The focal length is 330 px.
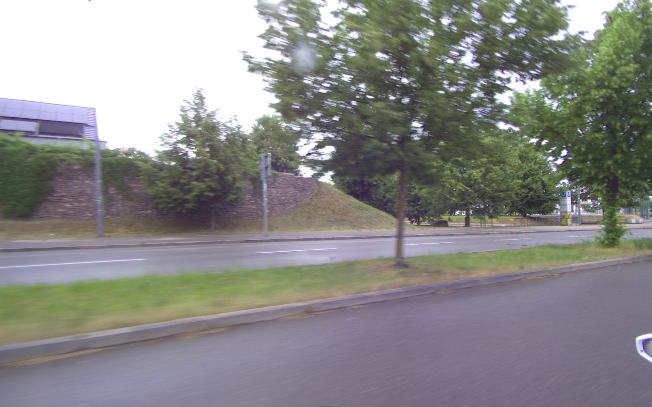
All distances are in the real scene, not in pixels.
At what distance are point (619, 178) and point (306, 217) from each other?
1516 centimetres

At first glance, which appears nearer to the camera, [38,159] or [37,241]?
[37,241]

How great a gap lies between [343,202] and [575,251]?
50.6ft

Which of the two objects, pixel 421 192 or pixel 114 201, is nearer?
pixel 114 201

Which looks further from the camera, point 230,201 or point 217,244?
point 230,201

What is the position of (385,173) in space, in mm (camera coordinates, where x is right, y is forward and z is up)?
(1353, 7882, 744)

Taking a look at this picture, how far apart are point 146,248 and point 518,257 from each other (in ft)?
36.5

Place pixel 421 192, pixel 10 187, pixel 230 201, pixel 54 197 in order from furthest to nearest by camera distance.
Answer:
pixel 421 192 → pixel 230 201 → pixel 54 197 → pixel 10 187

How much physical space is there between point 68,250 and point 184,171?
674cm

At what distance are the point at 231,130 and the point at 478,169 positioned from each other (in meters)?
18.9

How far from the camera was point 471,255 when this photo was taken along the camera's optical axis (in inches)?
370

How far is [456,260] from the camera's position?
8.30 m

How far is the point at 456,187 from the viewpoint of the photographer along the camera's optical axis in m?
26.1

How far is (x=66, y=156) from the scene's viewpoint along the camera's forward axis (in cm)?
1575

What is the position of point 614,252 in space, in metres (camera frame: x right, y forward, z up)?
(8.70, 10.18, -1.38)

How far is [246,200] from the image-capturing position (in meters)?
20.2

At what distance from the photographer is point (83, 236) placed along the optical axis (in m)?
13.2

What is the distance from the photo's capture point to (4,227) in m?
13.9

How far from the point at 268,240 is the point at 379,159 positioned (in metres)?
8.89

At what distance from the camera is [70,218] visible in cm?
1571

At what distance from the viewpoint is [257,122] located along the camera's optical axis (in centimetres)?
714

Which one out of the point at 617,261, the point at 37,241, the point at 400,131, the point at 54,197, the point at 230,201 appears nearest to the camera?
the point at 400,131

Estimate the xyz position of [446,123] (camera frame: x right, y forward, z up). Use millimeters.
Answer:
(2025, 5722, 1352)
